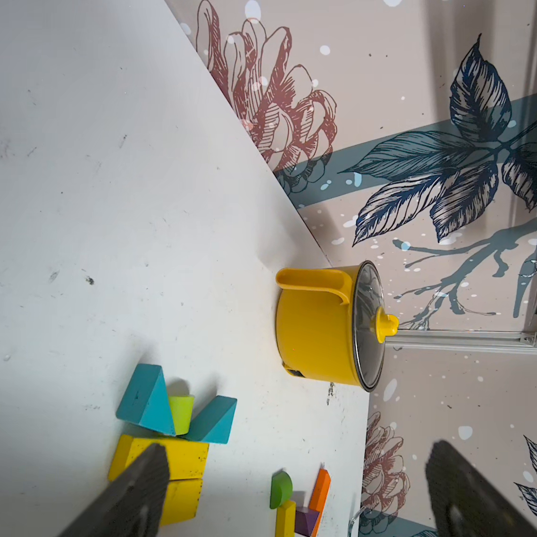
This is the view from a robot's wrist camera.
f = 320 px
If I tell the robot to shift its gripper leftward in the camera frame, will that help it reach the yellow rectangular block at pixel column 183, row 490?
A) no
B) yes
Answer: B)
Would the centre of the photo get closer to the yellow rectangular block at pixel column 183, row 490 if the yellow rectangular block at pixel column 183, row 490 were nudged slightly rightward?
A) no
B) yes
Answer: B)
